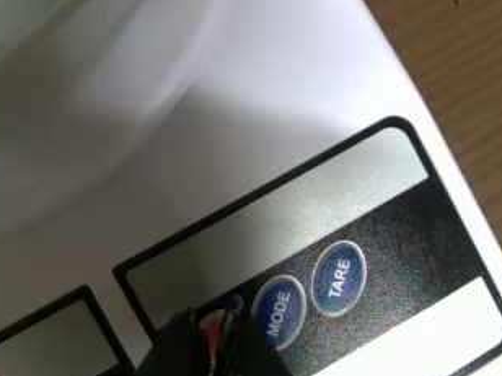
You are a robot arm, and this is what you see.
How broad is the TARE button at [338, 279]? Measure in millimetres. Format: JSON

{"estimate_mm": 11}

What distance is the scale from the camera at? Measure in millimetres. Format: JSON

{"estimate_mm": 108}

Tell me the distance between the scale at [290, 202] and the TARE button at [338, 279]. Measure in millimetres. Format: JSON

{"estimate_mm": 18}

